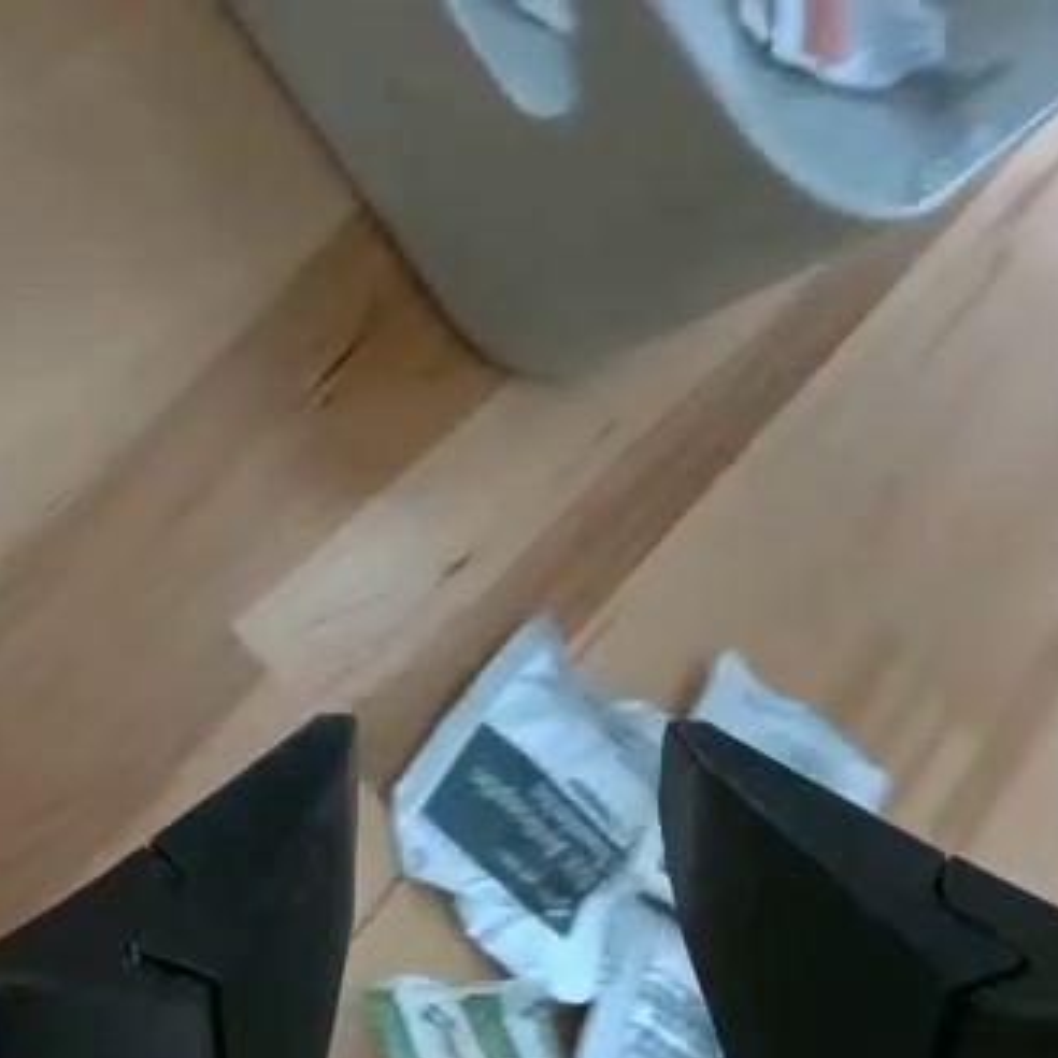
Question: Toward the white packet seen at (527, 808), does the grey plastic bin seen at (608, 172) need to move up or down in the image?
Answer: down

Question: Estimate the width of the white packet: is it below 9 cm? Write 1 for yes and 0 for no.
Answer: 1

